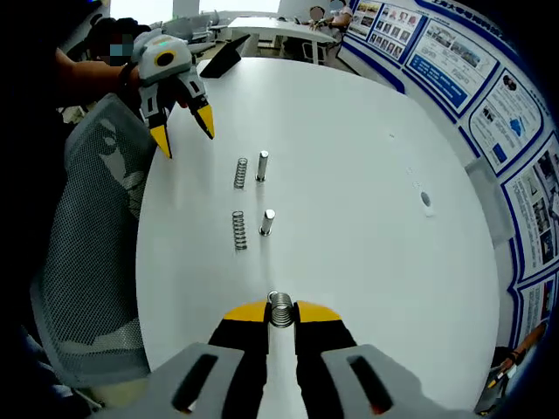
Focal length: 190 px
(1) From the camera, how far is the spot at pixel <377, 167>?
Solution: 14.1 in
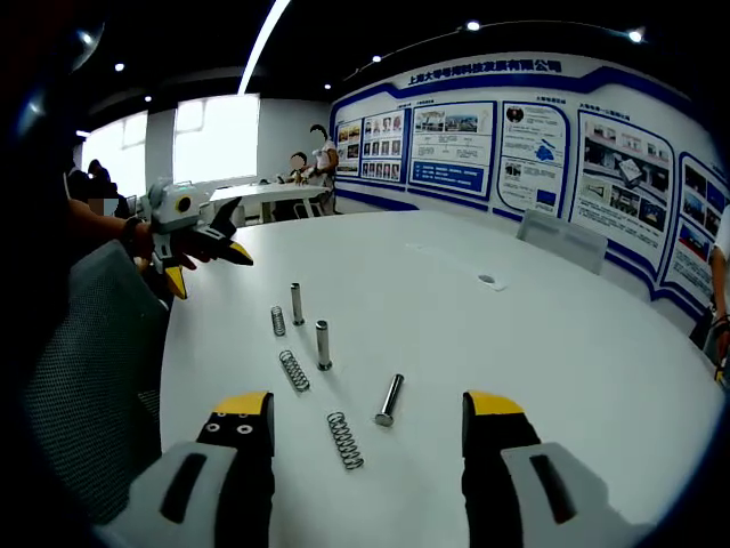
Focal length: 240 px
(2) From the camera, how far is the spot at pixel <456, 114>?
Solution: 78.4 in
